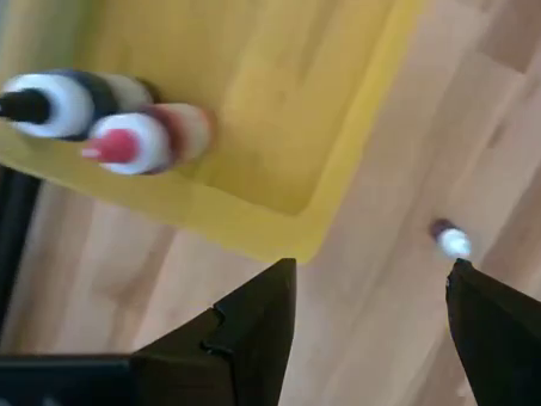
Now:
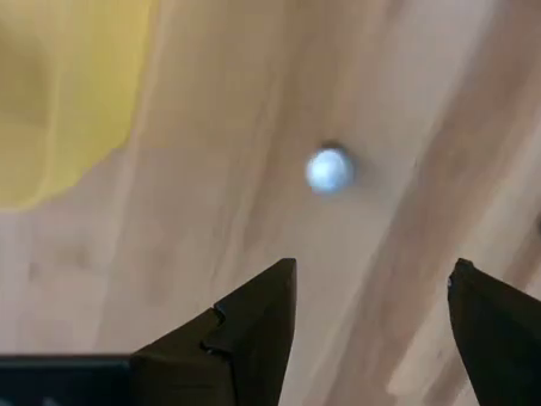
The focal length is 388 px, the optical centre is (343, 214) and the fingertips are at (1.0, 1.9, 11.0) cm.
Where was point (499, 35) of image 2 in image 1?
out of view
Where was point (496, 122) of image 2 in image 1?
out of view
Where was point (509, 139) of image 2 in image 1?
out of view
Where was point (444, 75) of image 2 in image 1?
[519, 182]
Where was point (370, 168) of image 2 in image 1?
[468, 238]
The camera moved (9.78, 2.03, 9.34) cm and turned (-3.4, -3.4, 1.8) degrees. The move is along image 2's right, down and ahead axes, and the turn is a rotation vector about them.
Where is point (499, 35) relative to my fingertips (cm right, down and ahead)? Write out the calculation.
Match in image 1: out of view, so can't triangulate
Depth by eye ≈ 17.2 cm
Right of the camera = (x - centre x) * depth / focal length = (499 - 343) * 17.2 / 388 = 6.9 cm
Down from the camera = (y - centre y) * depth / focal length = (35 - 214) * 17.2 / 388 = -7.9 cm
Offset = (right, down, depth) - fingertips = (6.9, -7.9, 17.2) - (1.0, 1.9, 11.0) = (5.9, -9.8, 6.2) cm
Between the fingers? no
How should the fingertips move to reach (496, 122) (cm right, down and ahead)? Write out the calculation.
Match in image 1: out of view, so can't triangulate
Depth by eye ≈ 18.5 cm
Right of the camera = (x - centre x) * depth / focal length = (496 - 343) * 18.5 / 388 = 7.3 cm
Down from the camera = (y - centre y) * depth / focal length = (122 - 214) * 18.5 / 388 = -4.4 cm
Offset = (right, down, depth) - fingertips = (7.3, -4.4, 18.5) - (1.0, 1.9, 11.0) = (6.3, -6.3, 7.5) cm
Between the fingers? no
